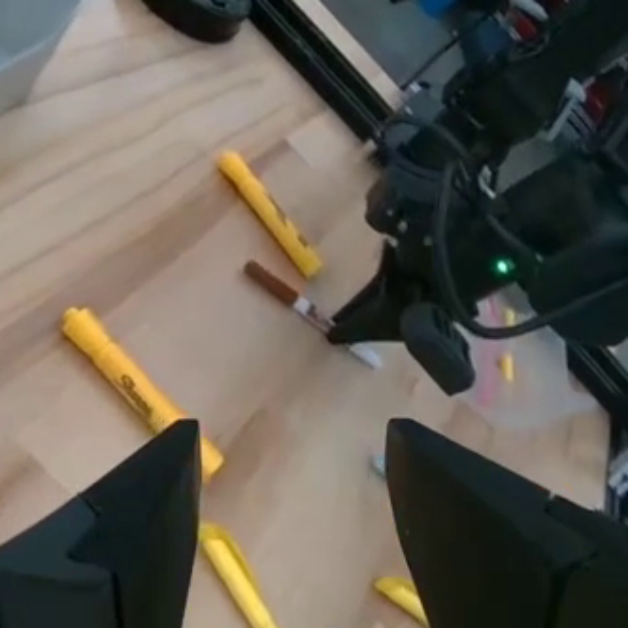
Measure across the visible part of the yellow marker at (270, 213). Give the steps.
Actual size ≈ 12.1 cm
Opposite edges: (223, 153), (316, 272)
Size in pixels = √((316 − 223)² + (272 − 153)²) = 151 px
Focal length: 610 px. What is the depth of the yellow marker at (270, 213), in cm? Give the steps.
Distance from the camera = focal length × actual size ÷ size in pixels = 610 × 12.1 ÷ 151 = 48.9 cm
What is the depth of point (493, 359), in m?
0.603
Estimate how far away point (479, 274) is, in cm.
37.9
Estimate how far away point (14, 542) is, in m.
0.064
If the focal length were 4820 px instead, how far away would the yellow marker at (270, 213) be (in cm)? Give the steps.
Distance from the camera = focal length × actual size ÷ size in pixels = 4820 × 12.1 ÷ 151 = 386.2 cm
